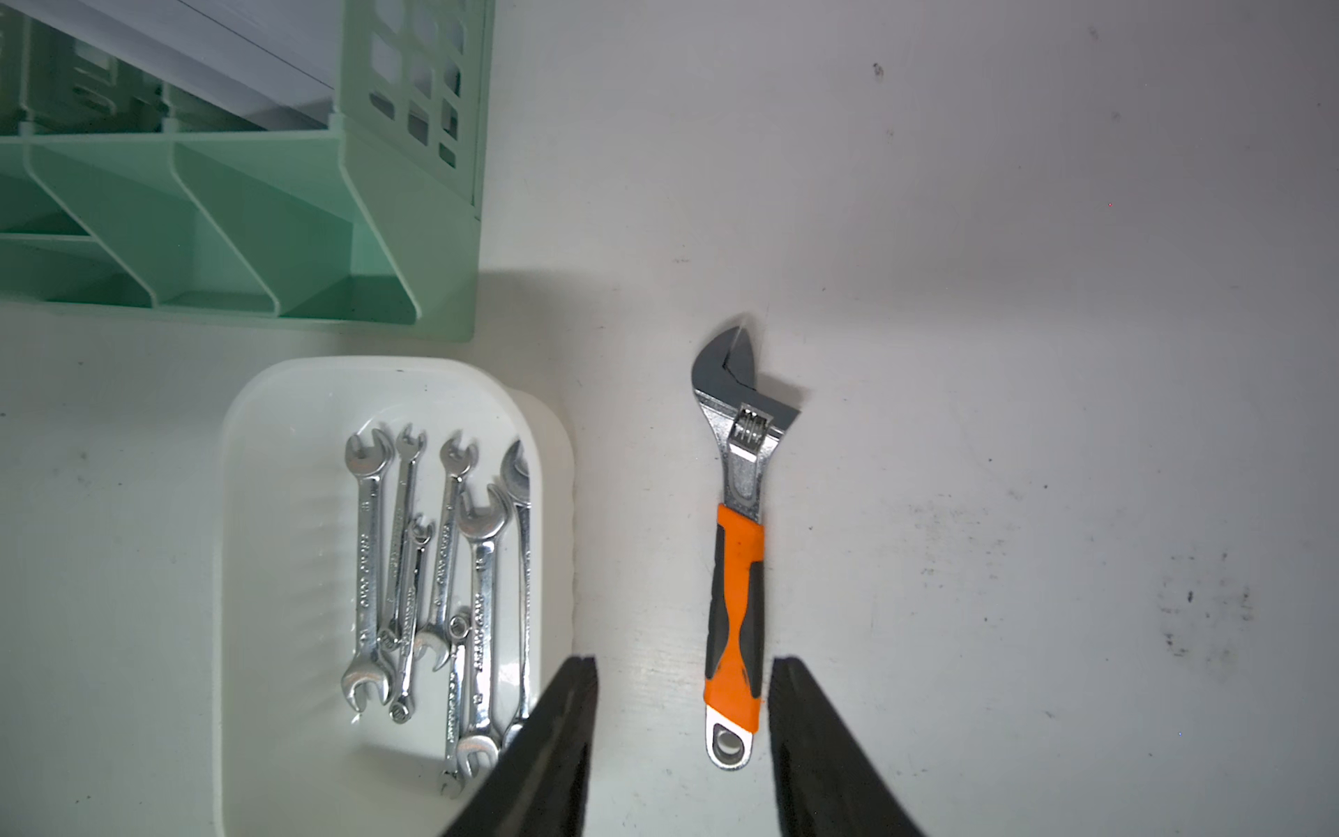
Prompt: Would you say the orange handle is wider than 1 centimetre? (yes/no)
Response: Yes.

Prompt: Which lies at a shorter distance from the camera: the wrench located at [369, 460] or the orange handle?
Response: The nearer one is the orange handle.

